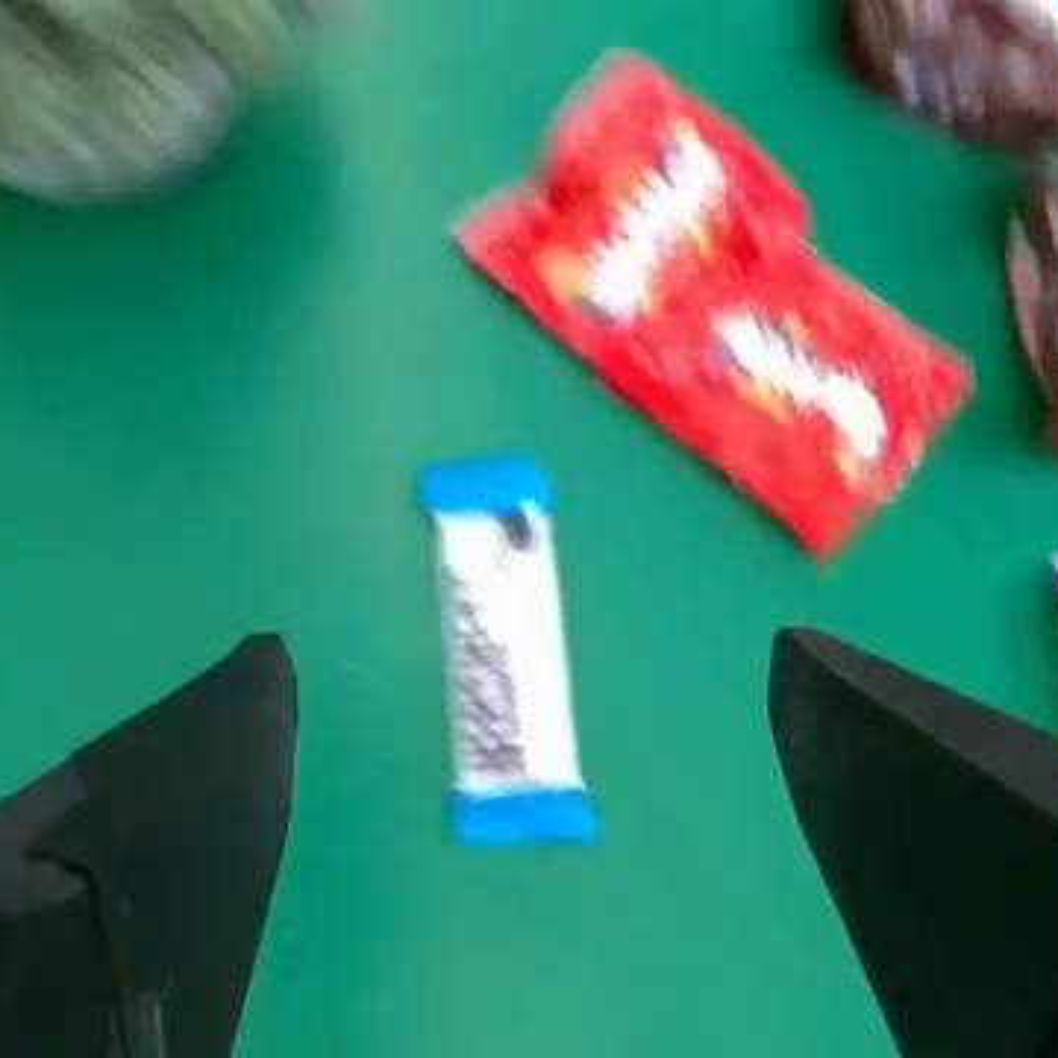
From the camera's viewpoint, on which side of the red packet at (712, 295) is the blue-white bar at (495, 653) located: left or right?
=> Left
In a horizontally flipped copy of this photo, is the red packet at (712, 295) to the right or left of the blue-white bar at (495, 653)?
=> Left
